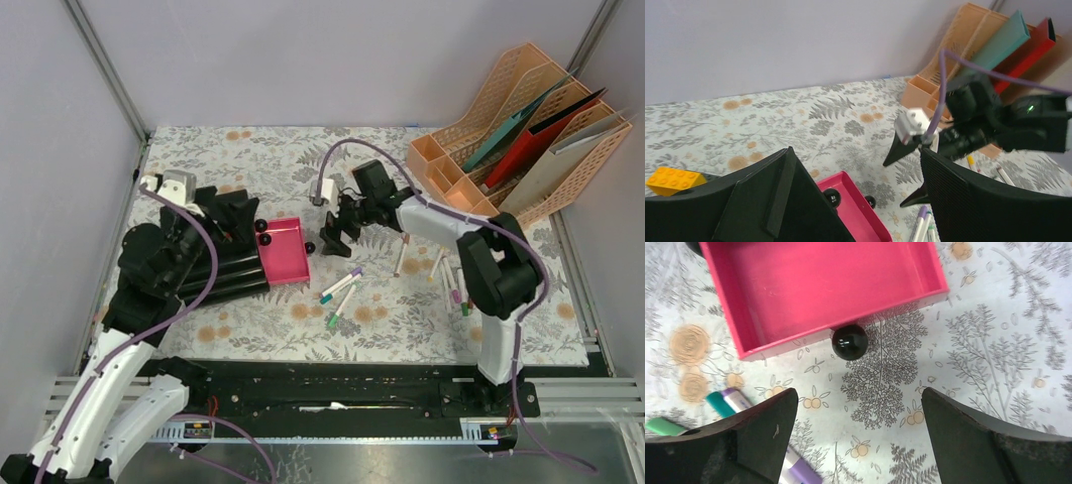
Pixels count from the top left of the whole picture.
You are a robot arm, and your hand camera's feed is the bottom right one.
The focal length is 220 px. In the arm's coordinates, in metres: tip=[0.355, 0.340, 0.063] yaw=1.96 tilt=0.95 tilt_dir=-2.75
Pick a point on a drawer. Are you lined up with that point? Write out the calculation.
Drawer: pixel (816, 287)
Spot straight below the gripper: (860, 389)
Offset right in the picture ≈ -0.040 m
Offset up in the picture ≈ 0.094 m
Picture right, in the arm's axes = (cos(yaw), sin(yaw)) = (cos(1.96), sin(1.96)) = (-0.379, 0.925)
Picture up, in the arm's axes = (-sin(yaw), cos(yaw)) = (-0.925, -0.379)
Move = offset right × picture right + offset up × picture up = -0.040 × (-0.379, 0.925) + 0.094 × (-0.925, -0.379) = (-0.072, -0.073) m
Goal = tip + move = (0.355, 0.340) + (-0.072, -0.073) = (0.283, 0.267) m
Distance to move = √((-0.072)² + (-0.073)²) = 0.103 m
Lined up (within 0.02 m)? 0.103 ≥ 0.02, so no
